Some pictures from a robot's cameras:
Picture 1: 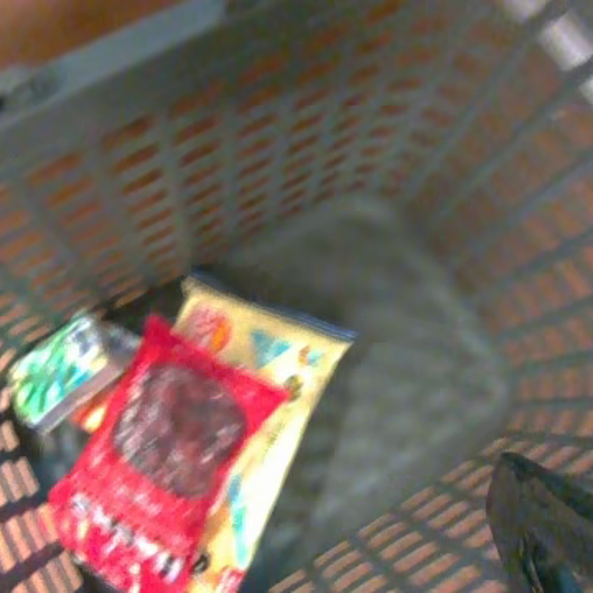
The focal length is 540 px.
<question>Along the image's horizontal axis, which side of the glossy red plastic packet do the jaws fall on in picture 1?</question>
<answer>right</answer>
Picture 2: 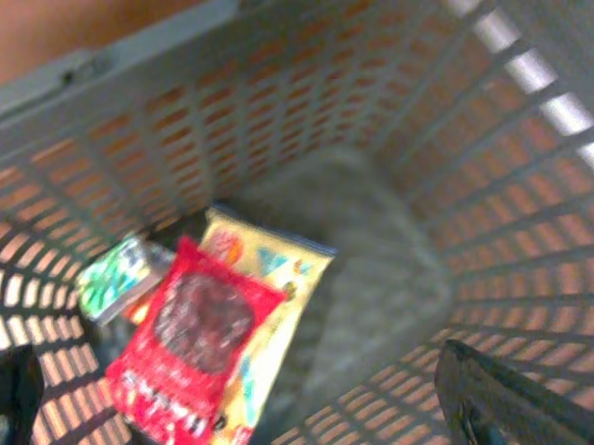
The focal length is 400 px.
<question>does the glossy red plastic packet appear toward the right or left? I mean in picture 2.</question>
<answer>left</answer>
